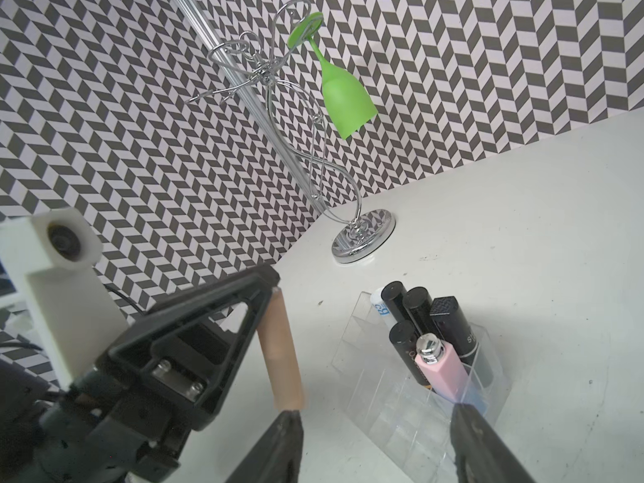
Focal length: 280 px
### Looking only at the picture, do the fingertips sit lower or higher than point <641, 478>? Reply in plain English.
In the picture, the fingertips appear higher than point <641, 478>.

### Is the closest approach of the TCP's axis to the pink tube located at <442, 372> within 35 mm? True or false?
false

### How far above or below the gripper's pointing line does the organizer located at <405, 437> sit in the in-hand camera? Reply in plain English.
Around 147 mm down, I think.

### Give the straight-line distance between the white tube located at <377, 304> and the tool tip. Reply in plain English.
That's about 146 mm.

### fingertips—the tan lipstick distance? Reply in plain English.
Estimated at 96 mm.

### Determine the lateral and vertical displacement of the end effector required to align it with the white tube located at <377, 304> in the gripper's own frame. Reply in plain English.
Go 13 mm right and 53 mm down.

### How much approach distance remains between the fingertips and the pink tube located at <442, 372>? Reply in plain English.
Still 63 mm.

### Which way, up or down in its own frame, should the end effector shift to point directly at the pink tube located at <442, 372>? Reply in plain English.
It's down in the gripper's frame.

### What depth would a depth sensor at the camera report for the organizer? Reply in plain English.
About 239 mm.

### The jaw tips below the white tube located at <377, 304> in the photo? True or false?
True.

